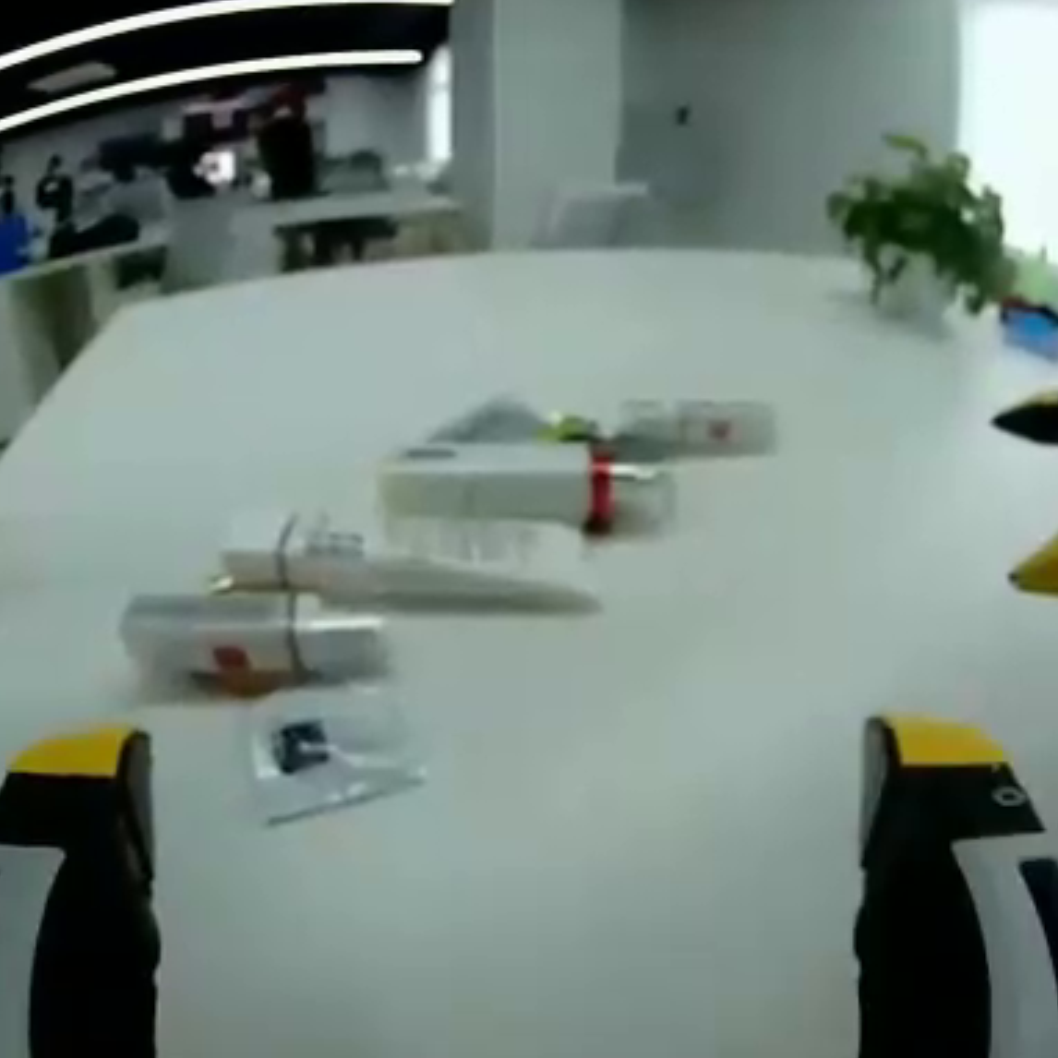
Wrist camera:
- Which way should I push the white bottle located at (x=416, y=560) to get it closer to the green plant: right or left, from the camera's view?
- Right.
- Moving straight from the camera at a steady speed, which of the green plant or the white bottle located at (x=416, y=560) would be reached sooner?
- The white bottle.
- If the white bottle located at (x=416, y=560) tows the green plant behind it, which way is the pair heading in the image, right or left?
- Left.
- If a fog effect that thickens with distance were added to this image, which of the green plant or the white bottle located at (x=416, y=560) would look more washed out?
- The green plant.
